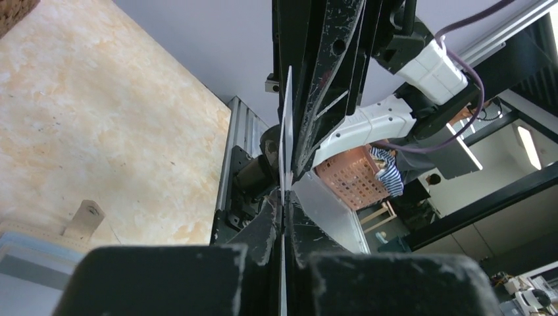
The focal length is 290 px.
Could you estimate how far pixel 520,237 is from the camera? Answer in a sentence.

In camera coordinates, pixel 520,237 has a depth of 352.4 cm.

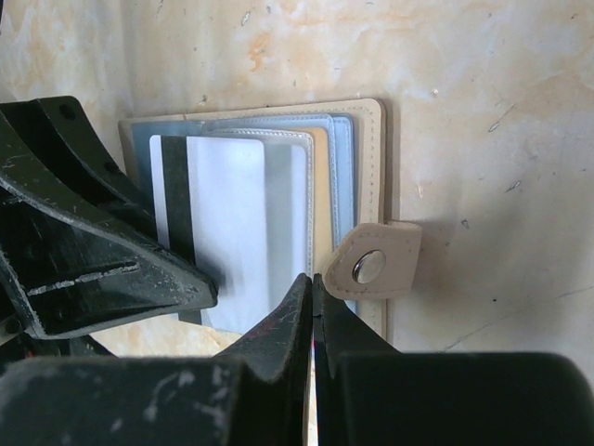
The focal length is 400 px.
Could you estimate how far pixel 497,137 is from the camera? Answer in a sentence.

In camera coordinates, pixel 497,137 has a depth of 10.9 cm.

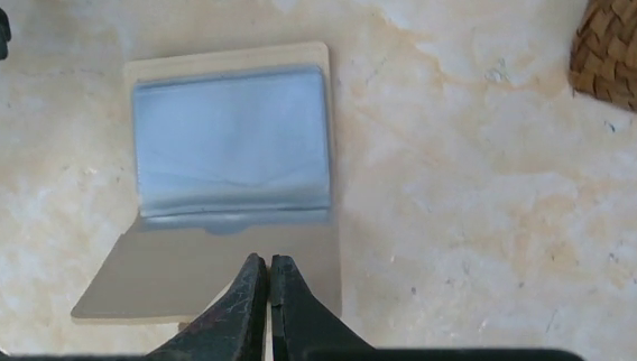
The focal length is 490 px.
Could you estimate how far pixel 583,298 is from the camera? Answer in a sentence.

In camera coordinates, pixel 583,298 has a depth of 23.4 cm.

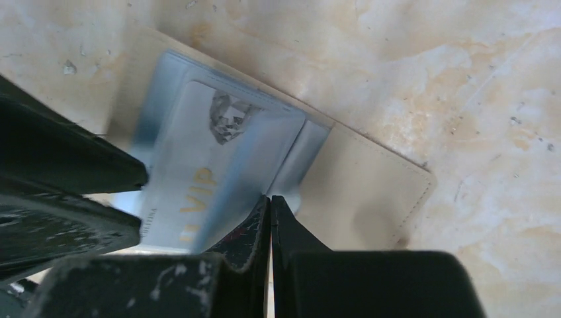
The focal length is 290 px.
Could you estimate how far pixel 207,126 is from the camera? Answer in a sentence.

In camera coordinates, pixel 207,126 has a depth of 14.0 cm.

